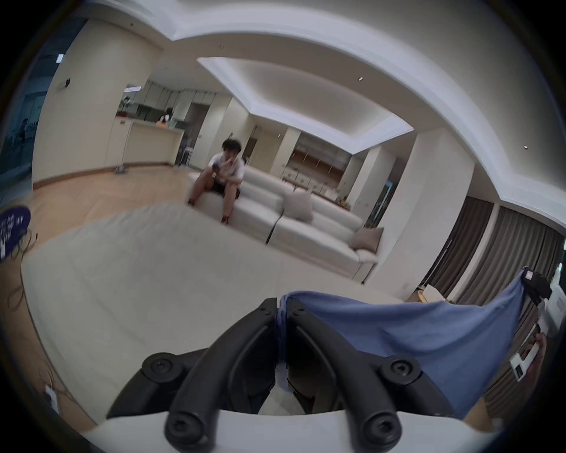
<question>is the camera less than 20 ft away from the spot at pixel x=155, y=131
Write 1 for yes and 0 for no.</question>
<answer>1</answer>
<question>is the camera less than 30 ft away from the spot at pixel x=334, y=125
Write 1 for yes and 0 for no.</question>
<answer>1</answer>
<question>is the camera less than 5.7 ft away from the spot at pixel x=210, y=154
Write 1 for yes and 0 for no.</question>
<answer>0</answer>
<question>is the camera less than 20 ft away from the spot at pixel x=309, y=109
Write 1 for yes and 0 for no.</question>
<answer>1</answer>
<question>is the camera less than 24 ft away from the spot at pixel x=380, y=149
Write 1 for yes and 0 for no.</question>
<answer>1</answer>
<question>is the camera less than 5 ft away from the spot at pixel x=153, y=116
Write 1 for yes and 0 for no.</question>
<answer>0</answer>
